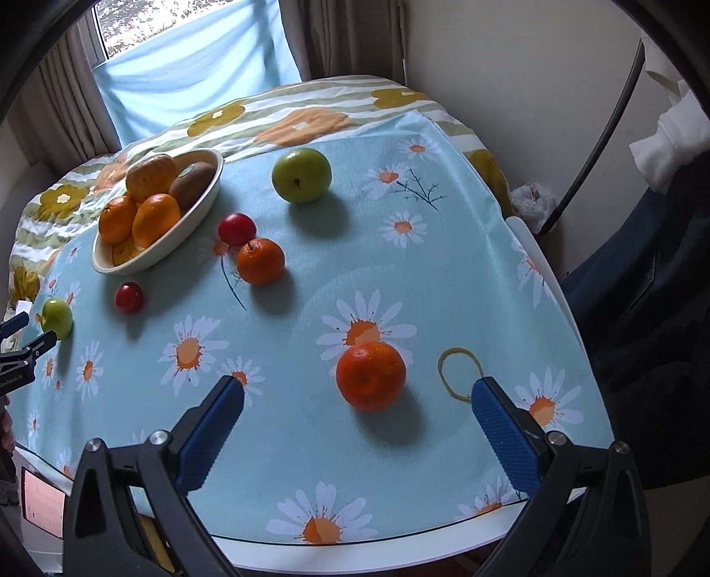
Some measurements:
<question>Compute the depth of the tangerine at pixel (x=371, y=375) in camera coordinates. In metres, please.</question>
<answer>approx. 0.137 metres</answer>
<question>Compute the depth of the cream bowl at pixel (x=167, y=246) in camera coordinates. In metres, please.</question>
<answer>approx. 0.205 metres</answer>
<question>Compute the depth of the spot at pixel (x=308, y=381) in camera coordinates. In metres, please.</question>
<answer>approx. 0.167 metres</answer>
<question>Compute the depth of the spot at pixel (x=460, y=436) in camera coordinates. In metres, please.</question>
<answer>approx. 0.142 metres</answer>
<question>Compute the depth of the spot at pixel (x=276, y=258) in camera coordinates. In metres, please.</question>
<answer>approx. 0.189 metres</answer>
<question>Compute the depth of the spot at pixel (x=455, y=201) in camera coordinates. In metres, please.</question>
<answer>approx. 0.236 metres</answer>
